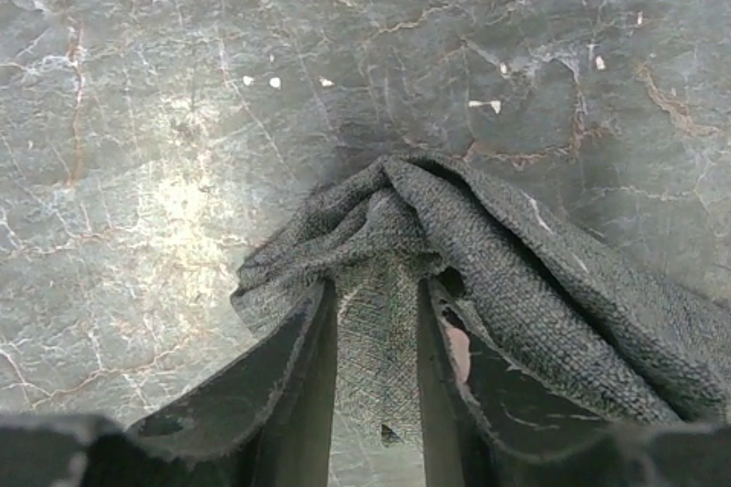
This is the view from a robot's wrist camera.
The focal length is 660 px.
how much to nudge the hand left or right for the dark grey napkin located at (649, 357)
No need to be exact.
0.07 meters right

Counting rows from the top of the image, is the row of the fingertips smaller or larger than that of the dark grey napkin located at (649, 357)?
smaller

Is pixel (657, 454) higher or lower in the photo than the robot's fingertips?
lower

